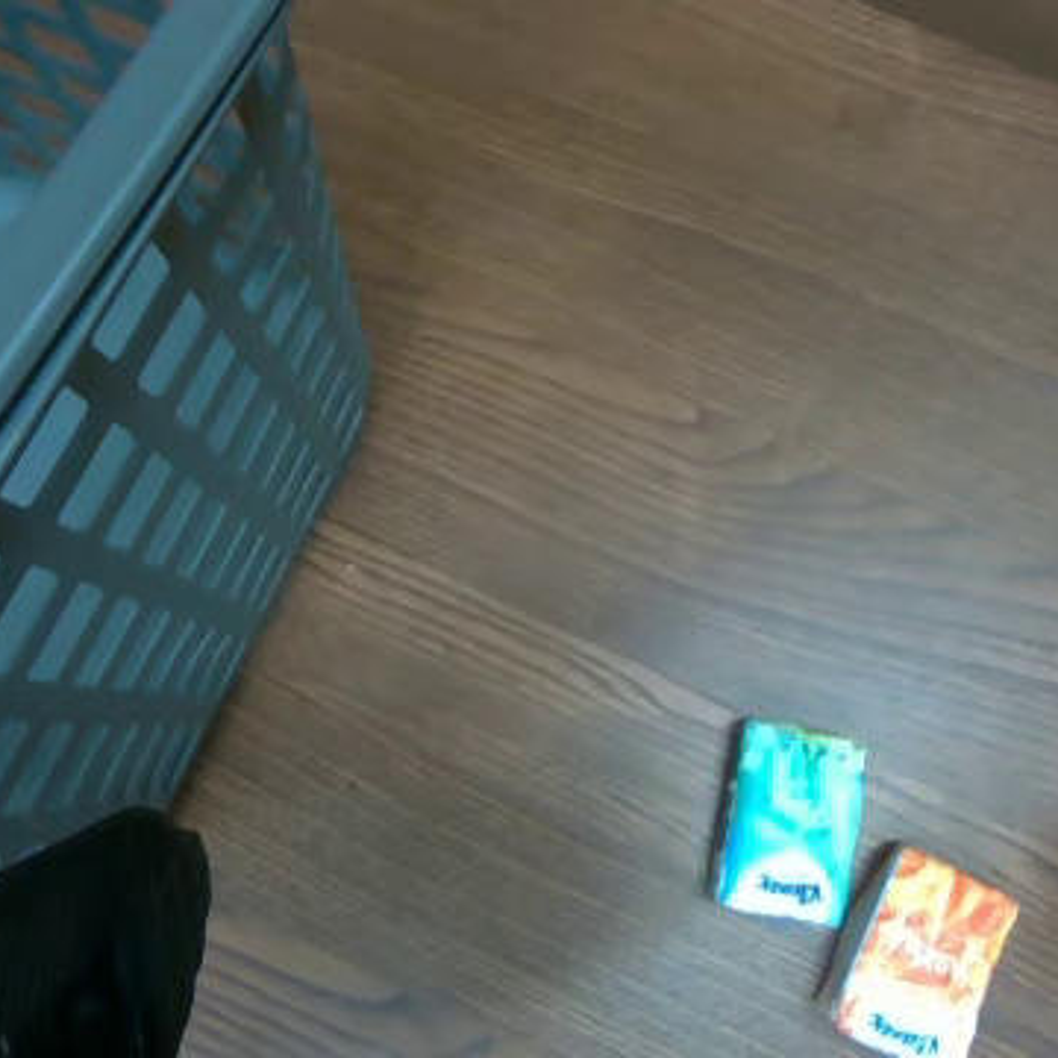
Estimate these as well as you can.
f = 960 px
Operator: For the part of the grey slatted basket @ 39,362 to be deleted by the crop, which half of the frame should be trimmed off, left or right?
Robot: left
Operator: Hit the grey slatted basket @ 39,362 from its left side, as seen in the image: would it move toward the picture's middle?
Robot: yes
